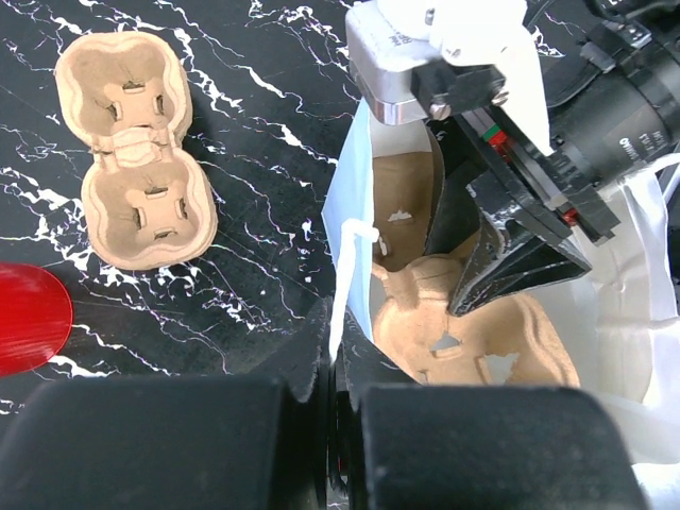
(1) How deep is the brown moulded-pulp cup carrier at pixel column 121, row 80 relative to the fingertips, in the gripper's pointing direction?
Solution: 0.310 meters
(2) Which way, and how far, should the hand shift sideways to be centered on the brown moulded-pulp cup carrier at pixel column 121, row 80?
Solution: left by 0.215 meters
(3) left/right distance from the fingertips to the red plastic cup
Solution: left by 0.265 meters
(4) How far to go forward till I'm level with the red plastic cup?
Solution: 0.115 meters
